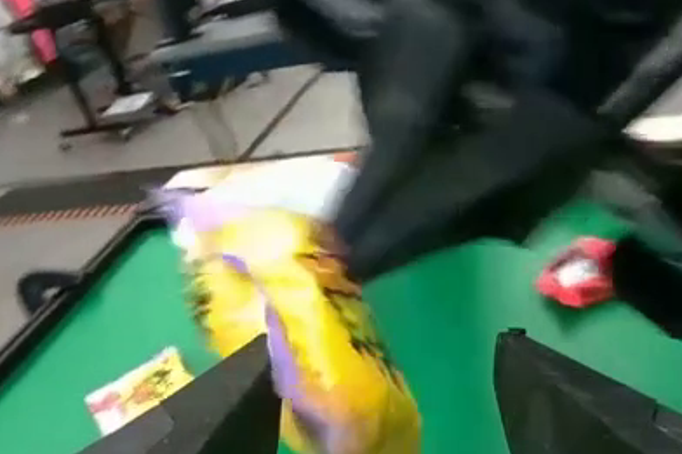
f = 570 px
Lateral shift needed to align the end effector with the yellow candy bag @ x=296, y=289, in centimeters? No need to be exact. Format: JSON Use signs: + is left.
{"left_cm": 2}
